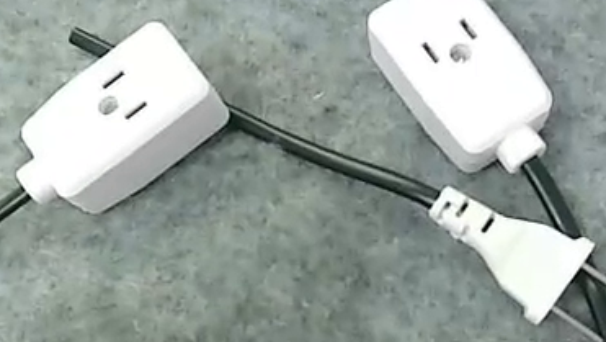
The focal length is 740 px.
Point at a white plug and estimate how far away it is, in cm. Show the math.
Position in the image: (142, 108)
Opposite edges: (28, 193), (196, 66)
Apparent span = √((196 − 28)² + (193 − 66)²) = 211 px
Physical span ≈ 5.4 cm
Distance from the camera = focal length × physical span / apparent span = 740 × 5.4 / 211 = 18.9 cm
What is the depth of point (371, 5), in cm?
22.1
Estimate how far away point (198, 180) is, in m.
0.206
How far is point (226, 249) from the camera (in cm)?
19.9
